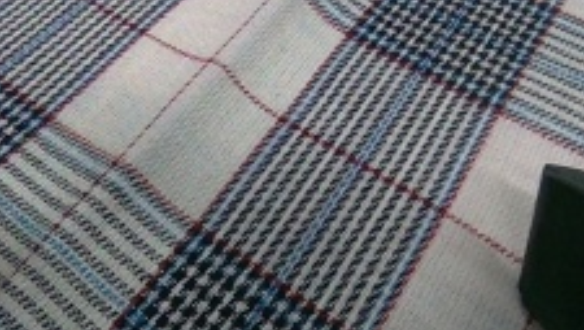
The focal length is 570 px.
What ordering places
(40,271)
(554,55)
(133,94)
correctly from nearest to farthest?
(40,271), (133,94), (554,55)

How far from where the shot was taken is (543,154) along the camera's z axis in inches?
4.60

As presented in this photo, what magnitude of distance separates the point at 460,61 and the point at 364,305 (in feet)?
0.194

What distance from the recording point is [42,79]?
110 millimetres

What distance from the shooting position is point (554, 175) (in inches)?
3.25

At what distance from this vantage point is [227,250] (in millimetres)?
98

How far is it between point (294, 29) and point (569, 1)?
0.065m

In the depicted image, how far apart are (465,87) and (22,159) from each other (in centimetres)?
9.0

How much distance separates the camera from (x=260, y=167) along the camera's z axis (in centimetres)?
10.7

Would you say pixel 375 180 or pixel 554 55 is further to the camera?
pixel 554 55

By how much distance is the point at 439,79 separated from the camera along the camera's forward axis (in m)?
0.123

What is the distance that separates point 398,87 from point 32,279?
8.0cm

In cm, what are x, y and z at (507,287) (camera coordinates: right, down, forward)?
(3.5, 2.0, 10.2)

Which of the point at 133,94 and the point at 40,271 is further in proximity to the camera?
the point at 133,94

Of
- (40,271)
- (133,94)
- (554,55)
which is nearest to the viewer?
(40,271)

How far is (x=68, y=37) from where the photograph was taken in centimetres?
11.6

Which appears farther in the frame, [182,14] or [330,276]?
[182,14]

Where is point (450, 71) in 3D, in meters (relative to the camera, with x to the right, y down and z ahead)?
(0.032, -0.020, 0.125)

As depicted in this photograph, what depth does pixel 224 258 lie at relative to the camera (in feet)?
0.318

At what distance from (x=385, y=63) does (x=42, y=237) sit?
77 millimetres

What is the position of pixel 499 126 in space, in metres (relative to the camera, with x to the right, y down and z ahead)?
(0.040, -0.008, 0.119)

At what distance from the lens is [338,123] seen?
0.374ft
